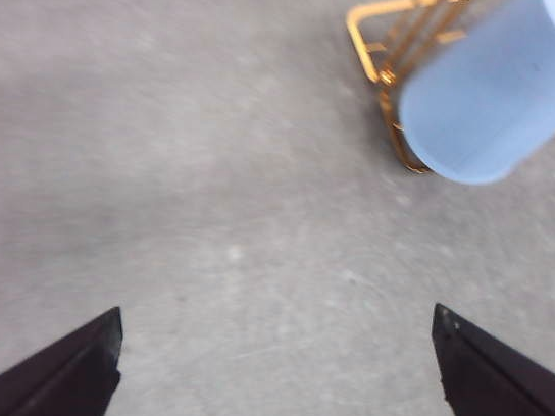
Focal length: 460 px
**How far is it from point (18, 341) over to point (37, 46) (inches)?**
7.5 in

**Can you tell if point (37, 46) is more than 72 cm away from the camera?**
nope

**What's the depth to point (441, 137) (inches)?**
10.6 in

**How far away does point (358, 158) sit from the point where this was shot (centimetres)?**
33.3 cm

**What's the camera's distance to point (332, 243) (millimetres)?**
314 mm

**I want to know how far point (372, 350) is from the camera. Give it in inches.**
11.9 in

